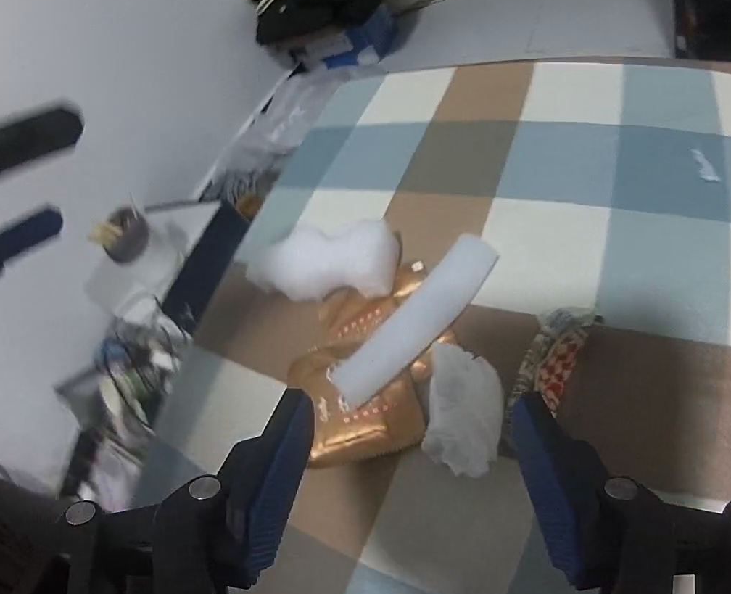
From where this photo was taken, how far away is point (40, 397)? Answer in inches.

about 31.9 in

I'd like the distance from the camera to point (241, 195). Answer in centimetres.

about 94.4 cm

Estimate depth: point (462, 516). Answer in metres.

about 0.158 m

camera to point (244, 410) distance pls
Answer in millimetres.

about 231 mm

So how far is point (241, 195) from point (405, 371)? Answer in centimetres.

about 84.5 cm

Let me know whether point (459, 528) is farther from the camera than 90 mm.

yes

